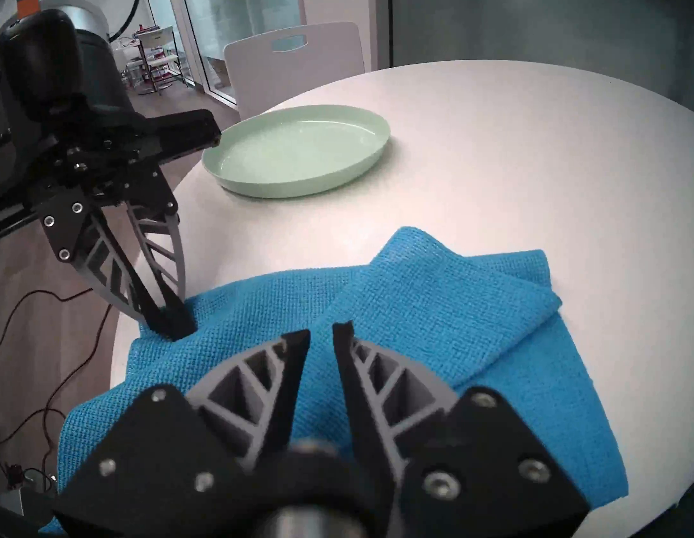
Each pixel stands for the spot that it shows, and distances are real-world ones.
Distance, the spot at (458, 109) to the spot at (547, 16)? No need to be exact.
Approx. 62 cm
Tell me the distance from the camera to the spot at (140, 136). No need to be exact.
Approx. 15 cm
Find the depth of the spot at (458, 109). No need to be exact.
Approx. 37 cm
